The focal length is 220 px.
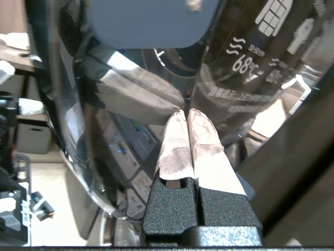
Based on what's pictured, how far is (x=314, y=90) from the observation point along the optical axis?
1.476 feet

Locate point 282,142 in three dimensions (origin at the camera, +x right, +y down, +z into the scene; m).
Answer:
(0.253, 0.036, 0.492)

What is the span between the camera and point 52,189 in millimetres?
1738

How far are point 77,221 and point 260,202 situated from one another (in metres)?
1.366

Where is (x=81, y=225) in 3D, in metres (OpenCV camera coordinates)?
(-0.567, 0.660, 1.485)

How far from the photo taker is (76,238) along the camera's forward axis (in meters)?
1.500

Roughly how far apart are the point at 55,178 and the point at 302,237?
183.4 cm

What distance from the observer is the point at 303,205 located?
443mm

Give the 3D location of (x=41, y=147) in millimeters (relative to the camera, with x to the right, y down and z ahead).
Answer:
(-1052, 181, 1885)

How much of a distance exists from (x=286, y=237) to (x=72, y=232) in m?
1.478

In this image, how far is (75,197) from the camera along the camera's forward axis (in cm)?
158.7

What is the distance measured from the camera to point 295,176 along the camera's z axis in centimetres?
48.6

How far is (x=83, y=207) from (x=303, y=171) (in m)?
1.363

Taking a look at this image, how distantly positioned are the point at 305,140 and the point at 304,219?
157mm

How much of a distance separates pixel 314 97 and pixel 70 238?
1.612 metres

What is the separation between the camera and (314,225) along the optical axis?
1.352 feet

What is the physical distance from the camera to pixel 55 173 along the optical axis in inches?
73.77

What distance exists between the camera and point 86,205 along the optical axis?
4.690 feet
